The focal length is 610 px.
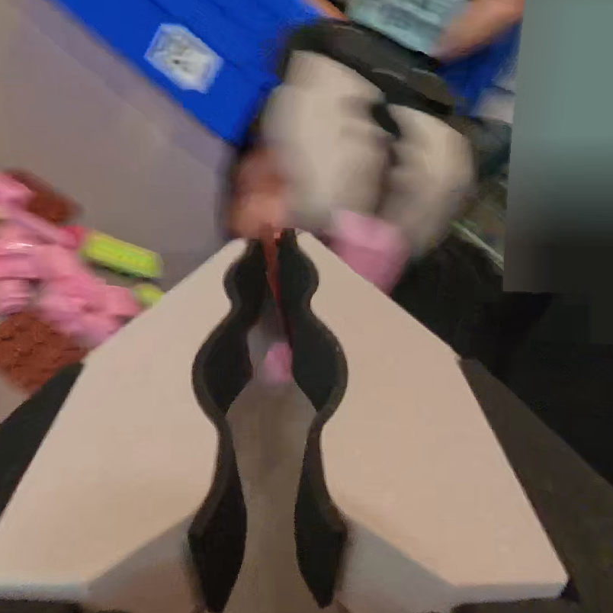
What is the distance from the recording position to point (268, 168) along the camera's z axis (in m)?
0.233

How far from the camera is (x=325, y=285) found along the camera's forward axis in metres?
0.114

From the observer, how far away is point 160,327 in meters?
0.101

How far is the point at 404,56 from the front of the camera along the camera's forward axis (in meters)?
0.274

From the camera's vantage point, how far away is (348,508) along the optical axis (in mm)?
73

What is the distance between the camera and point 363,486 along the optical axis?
0.076 m

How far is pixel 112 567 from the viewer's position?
0.065 metres

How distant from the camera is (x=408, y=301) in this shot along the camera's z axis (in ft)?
1.136

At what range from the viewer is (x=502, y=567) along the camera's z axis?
6.7 centimetres
